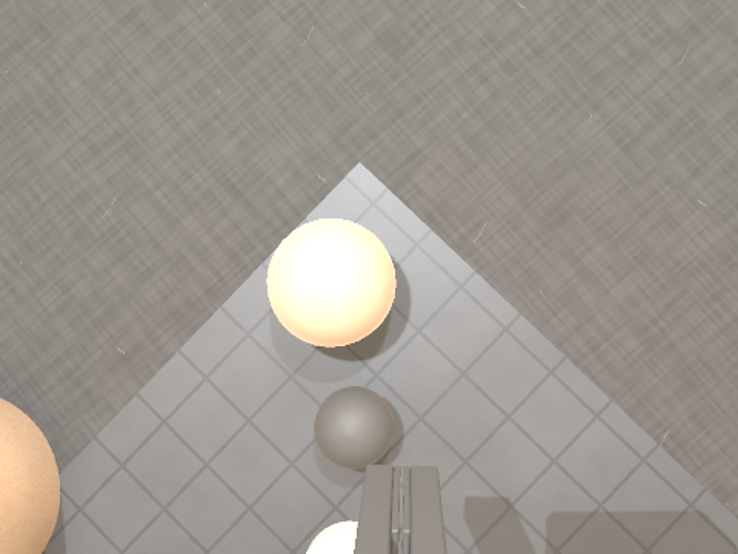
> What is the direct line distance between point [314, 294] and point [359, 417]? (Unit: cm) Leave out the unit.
7
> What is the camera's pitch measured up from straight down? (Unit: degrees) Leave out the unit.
6
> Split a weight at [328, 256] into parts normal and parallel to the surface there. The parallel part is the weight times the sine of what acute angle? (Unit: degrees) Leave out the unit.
21
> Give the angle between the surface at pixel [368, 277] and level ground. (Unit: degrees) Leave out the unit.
41
